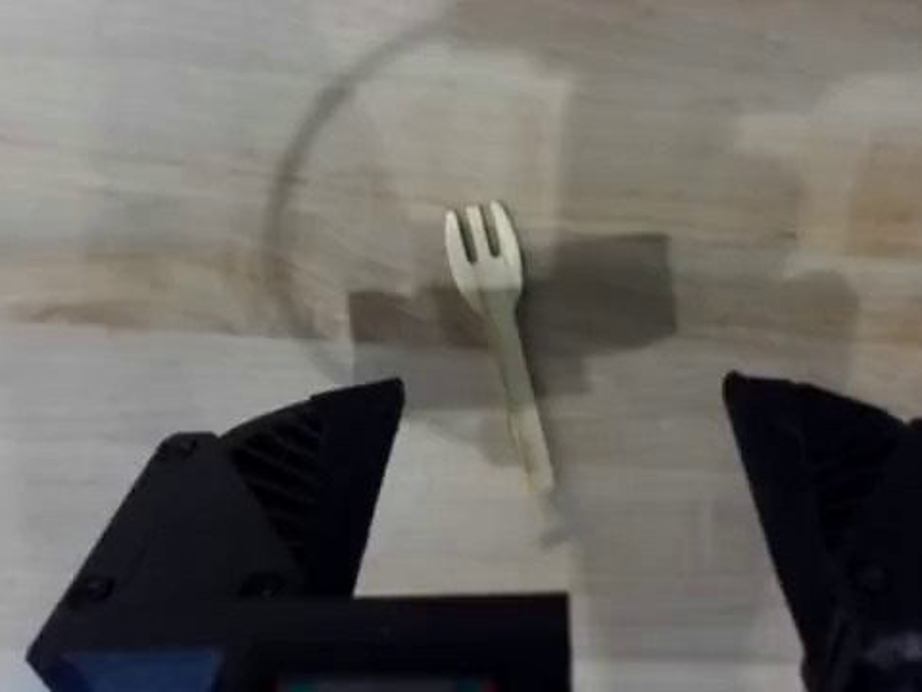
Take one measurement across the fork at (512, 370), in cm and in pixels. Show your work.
True size: about 11.4 cm
Edges: (472, 207), (543, 492)
Size in pixels = sqrt((543 - 472)^2 + (492 - 207)^2) = 294 px
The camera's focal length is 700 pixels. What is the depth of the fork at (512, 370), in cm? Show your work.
Depth = focal length * true size / size in pixels = 700 * 11.4 / 294 = 27.1 cm
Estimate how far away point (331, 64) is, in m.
0.233
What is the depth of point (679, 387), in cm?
27.6
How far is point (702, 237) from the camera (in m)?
0.260
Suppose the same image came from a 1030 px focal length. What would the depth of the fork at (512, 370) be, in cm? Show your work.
Depth = focal length * true size / size in pixels = 1030 * 11.4 / 294 = 39.9 cm
